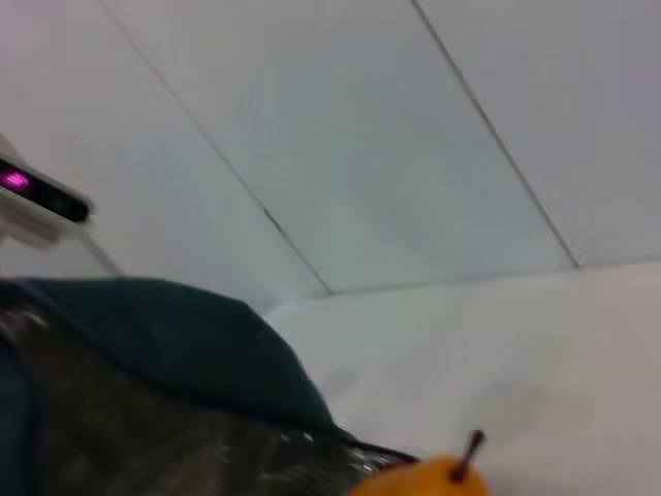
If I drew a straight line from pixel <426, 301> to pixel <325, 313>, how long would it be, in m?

Straight-line distance, pixel <426, 301> to pixel <325, 313>: 0.181 m.

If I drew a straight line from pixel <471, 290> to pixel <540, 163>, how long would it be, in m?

Straight-line distance, pixel <471, 290> to pixel <540, 163>: 0.172 m.

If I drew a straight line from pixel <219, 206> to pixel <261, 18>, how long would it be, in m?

Straight-line distance, pixel <219, 206> to pixel <261, 18>: 0.347 m.

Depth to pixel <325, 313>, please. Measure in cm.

The distance between the lens and pixel <325, 313> is 79.7 cm.

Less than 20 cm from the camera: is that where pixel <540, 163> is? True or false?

false

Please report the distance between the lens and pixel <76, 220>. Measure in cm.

Relative to the camera, pixel <76, 220> sits at a depth of 42.9 cm.

